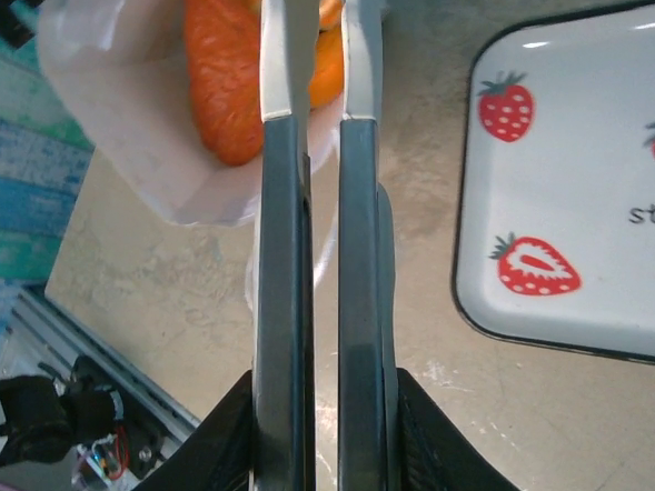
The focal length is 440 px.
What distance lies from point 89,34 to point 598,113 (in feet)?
1.218

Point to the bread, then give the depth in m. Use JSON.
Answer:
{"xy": [225, 79], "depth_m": 0.338}

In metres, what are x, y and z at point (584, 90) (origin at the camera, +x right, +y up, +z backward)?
(0.206, 0.124, -0.349)

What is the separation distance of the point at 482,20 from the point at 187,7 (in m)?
0.263

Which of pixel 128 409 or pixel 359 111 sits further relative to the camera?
pixel 128 409

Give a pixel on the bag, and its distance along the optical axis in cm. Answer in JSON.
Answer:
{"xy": [130, 123], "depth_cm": 30.8}

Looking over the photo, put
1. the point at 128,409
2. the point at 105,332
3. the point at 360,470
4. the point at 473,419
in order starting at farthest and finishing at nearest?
the point at 105,332 > the point at 128,409 > the point at 473,419 > the point at 360,470

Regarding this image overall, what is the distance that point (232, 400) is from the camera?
0.076m

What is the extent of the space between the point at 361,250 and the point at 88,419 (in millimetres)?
548

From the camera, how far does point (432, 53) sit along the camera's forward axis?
1.384 ft

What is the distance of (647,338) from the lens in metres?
0.304

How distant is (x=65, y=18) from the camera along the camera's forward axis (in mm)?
247

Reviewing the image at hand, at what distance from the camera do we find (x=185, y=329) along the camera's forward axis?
0.525 metres

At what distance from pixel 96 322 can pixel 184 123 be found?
15.43 inches

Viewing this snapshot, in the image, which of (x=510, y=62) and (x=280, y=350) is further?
(x=510, y=62)

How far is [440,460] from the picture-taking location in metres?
0.059

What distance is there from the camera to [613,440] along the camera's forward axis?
30.9cm

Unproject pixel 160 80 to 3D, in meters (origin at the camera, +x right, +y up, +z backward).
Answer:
(-0.137, 0.136, -0.353)

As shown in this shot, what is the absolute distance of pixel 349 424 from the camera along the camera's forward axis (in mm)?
75
